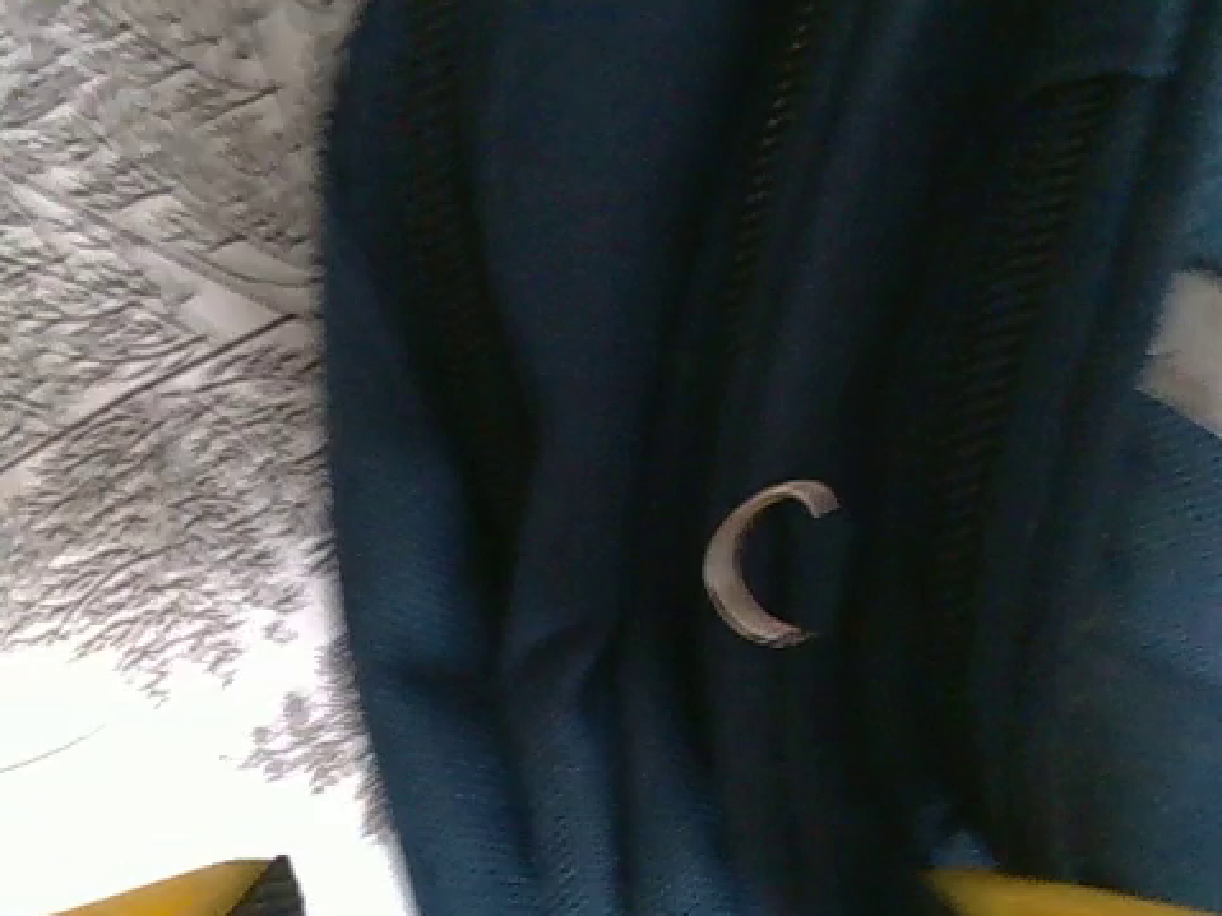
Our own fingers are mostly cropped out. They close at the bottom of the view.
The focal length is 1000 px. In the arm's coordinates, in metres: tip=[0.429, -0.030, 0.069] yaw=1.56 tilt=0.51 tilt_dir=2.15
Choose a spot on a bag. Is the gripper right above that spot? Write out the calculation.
Bag: pixel (766, 256)
Spot straight below the gripper: (627, 903)
Gap right in the picture: about 0.014 m
Gap up in the picture: about 0.059 m
Picture right, in the arm's axes = (cos(yaw), sin(yaw)) = (cos(1.56), sin(1.56)) = (0.011, 1.000)
Picture up, in the arm's axes = (-sin(yaw), cos(yaw)) = (-1.000, 0.011)
Move = gap right * picture right + gap up * picture up = 0.014 * (0.011, 1.000) + 0.059 * (-1.000, 0.011) = (-0.059, 0.015) m
Goal = tip + move = (0.429, -0.030) + (-0.059, 0.015) = (0.370, -0.015) m
Length of the move = sqrt((-0.059)^2 + 0.015^2) = 0.061 m
Lined up (within 0.02 m)? 0.061 >= 0.02, so no
